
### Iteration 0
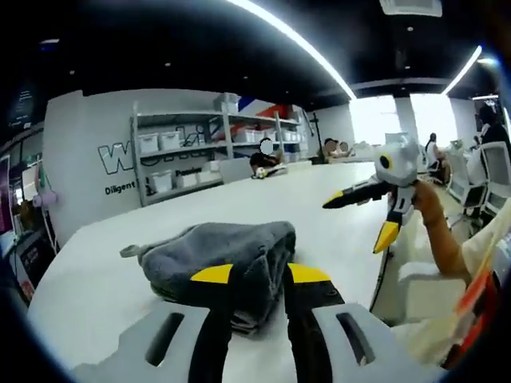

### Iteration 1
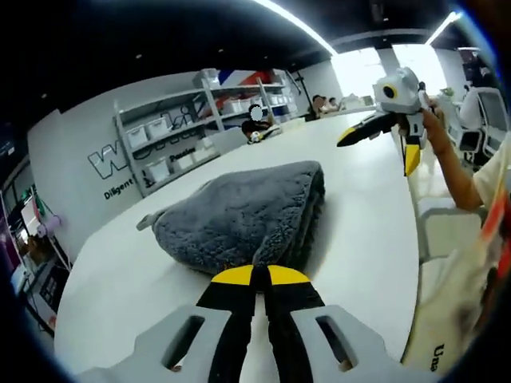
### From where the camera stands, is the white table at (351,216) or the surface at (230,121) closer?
white table at (351,216)

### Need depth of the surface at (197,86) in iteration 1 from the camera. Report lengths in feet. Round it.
8

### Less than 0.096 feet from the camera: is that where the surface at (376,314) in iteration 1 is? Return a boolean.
False

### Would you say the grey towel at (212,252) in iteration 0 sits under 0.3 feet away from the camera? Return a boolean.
False

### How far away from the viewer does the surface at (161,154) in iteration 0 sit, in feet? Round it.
6

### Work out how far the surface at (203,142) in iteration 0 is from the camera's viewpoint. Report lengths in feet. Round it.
10

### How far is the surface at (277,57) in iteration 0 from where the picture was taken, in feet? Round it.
8

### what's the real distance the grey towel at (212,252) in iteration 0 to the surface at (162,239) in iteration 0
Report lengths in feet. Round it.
1

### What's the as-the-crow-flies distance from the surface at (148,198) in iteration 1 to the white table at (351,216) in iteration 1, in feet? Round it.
3

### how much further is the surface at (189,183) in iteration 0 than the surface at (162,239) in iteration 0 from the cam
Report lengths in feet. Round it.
6

